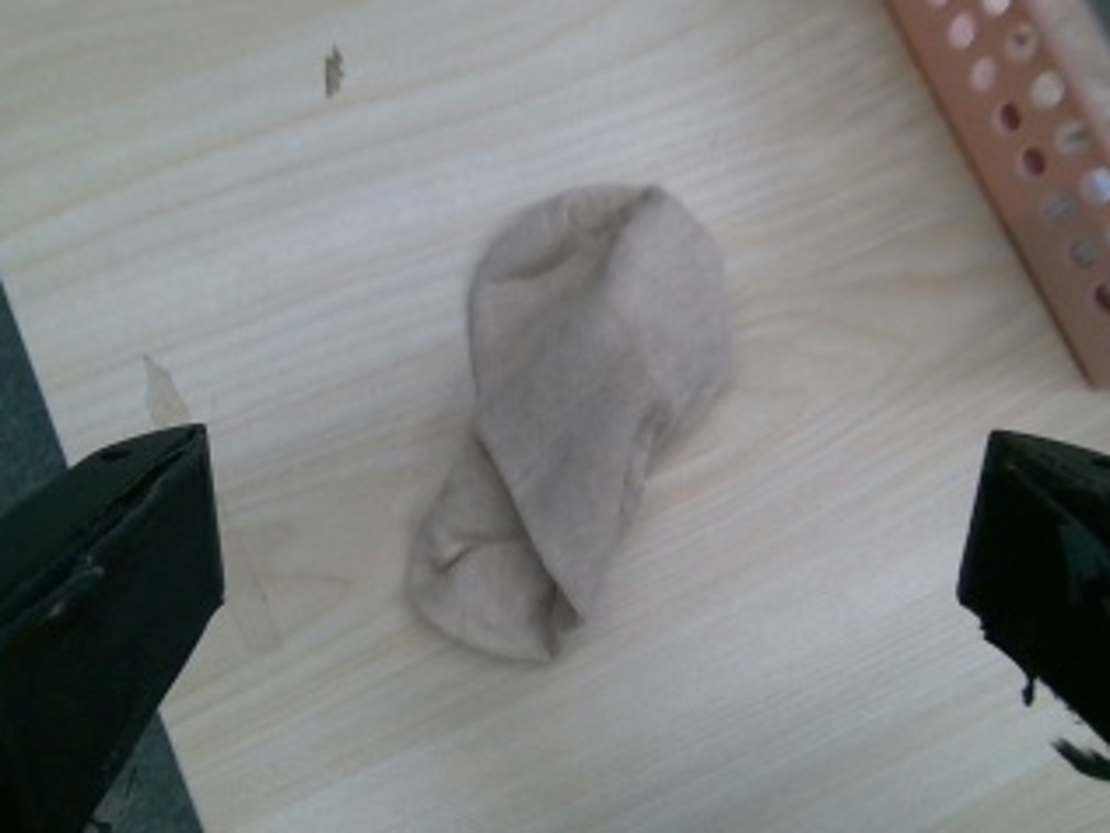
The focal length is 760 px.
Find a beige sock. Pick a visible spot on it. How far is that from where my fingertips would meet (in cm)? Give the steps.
Where the fingertips would meet: pixel (590, 456), depth ≈ 11.2 cm
Beige sock: pixel (600, 344), depth ≈ 19.5 cm
Ahead = object depth - fingertip depth = 19.5 - 11.2 = 8.3 cm
Right of the fingertips ≈ 1.0 cm
Down from the fingertips ≈ -2.4 cm
Total distance = √(ahead² + right² + down²) = √(8.3² + 1.0² + (-2.4)²) = 8.7 cm
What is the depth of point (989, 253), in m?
0.242
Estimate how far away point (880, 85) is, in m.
0.247
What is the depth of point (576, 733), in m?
0.211
